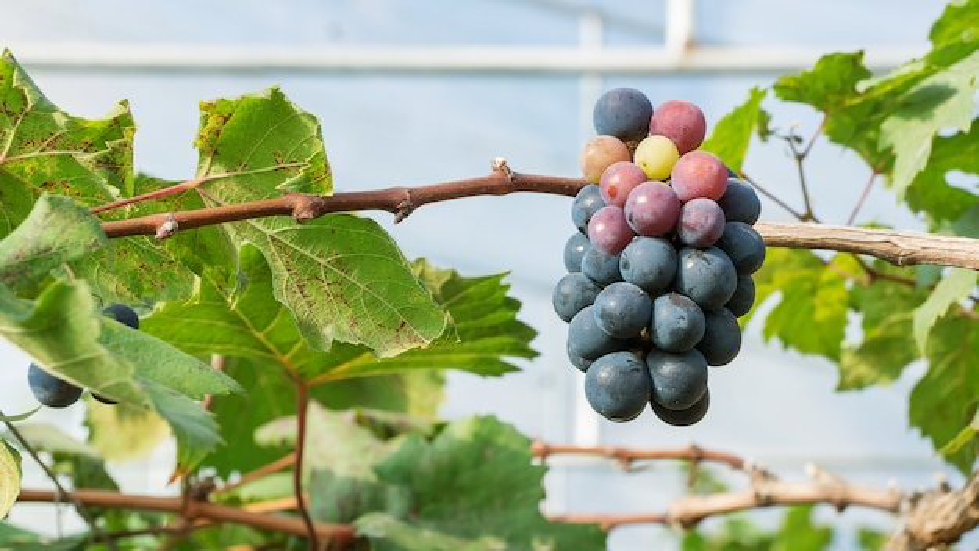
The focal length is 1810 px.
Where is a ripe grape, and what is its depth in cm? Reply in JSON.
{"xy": [618, 385], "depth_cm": 52.1}
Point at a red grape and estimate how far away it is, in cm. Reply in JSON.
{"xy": [699, 176], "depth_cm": 53.5}
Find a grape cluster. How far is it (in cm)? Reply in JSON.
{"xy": [656, 260], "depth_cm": 52.6}
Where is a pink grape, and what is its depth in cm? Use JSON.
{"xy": [679, 124], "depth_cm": 55.9}
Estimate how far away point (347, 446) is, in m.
0.836
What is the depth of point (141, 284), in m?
0.606
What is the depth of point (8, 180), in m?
0.591
